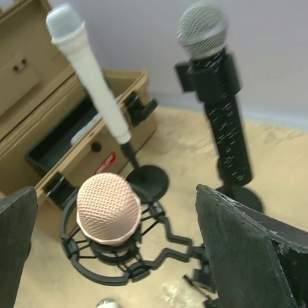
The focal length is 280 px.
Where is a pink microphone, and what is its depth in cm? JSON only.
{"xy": [108, 208], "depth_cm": 19.1}
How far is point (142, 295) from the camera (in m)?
0.50
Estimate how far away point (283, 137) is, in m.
0.61
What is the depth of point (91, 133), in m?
0.59
